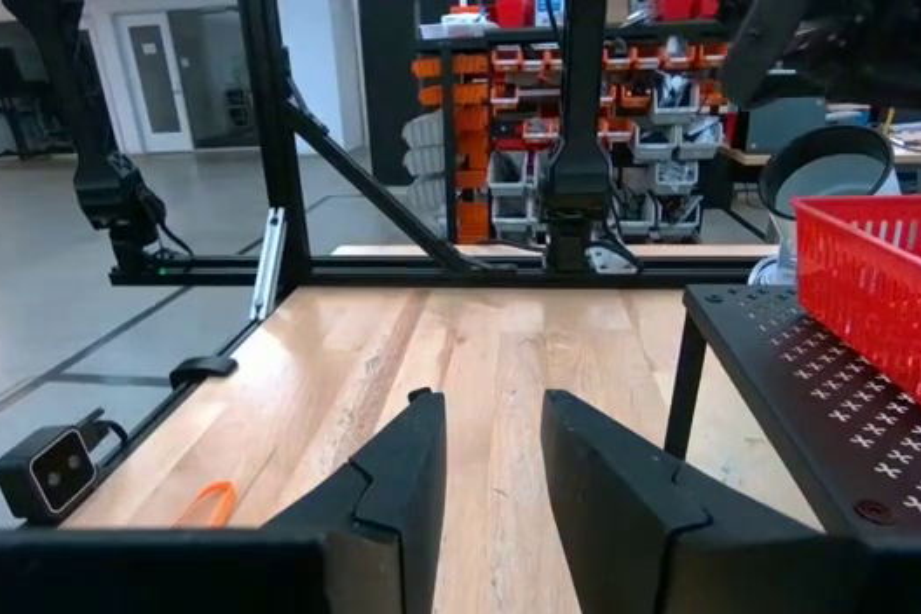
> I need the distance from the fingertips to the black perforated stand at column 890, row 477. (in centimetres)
I'd put it at 15.9 centimetres.
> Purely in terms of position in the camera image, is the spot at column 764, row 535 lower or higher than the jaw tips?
The spot at column 764, row 535 is lower in the camera image.
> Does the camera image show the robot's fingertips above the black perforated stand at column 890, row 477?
Yes.
